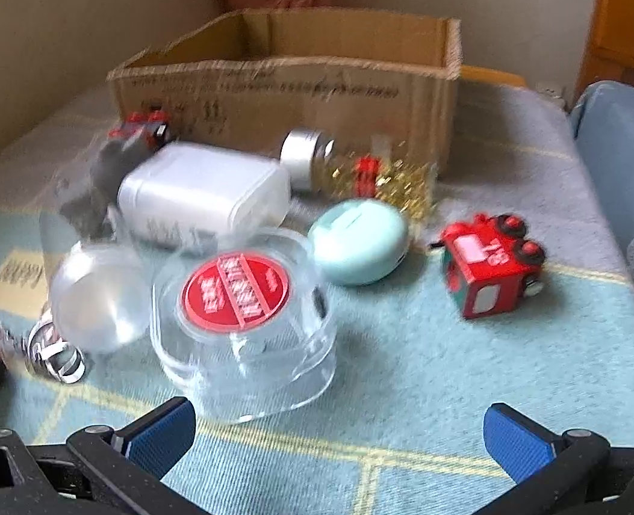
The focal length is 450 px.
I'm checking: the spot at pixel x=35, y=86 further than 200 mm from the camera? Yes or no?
yes
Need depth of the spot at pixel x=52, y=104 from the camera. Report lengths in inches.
20.9 in
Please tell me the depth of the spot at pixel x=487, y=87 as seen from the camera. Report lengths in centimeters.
45.7 cm
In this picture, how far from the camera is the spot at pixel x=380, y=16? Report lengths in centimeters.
44.6 cm
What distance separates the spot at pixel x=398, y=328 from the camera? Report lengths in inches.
8.3 in
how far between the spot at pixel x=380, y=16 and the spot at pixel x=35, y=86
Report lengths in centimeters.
45.2 cm
